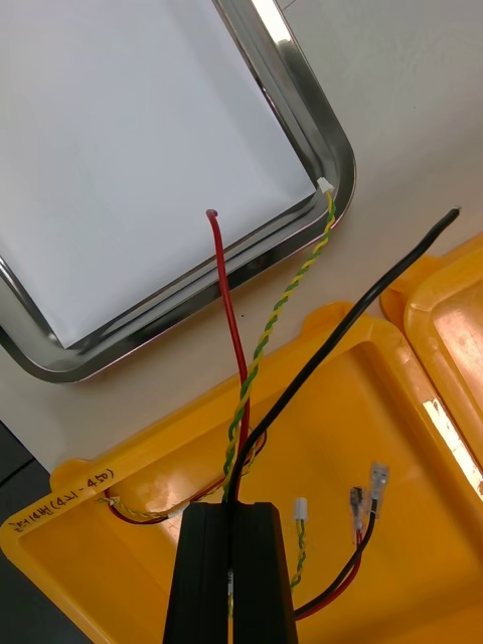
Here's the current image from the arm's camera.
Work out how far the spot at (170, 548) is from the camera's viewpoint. 35 centimetres
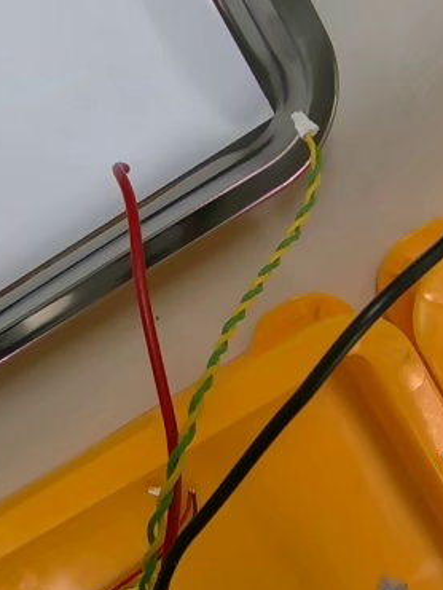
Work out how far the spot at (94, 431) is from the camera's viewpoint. 30 centimetres
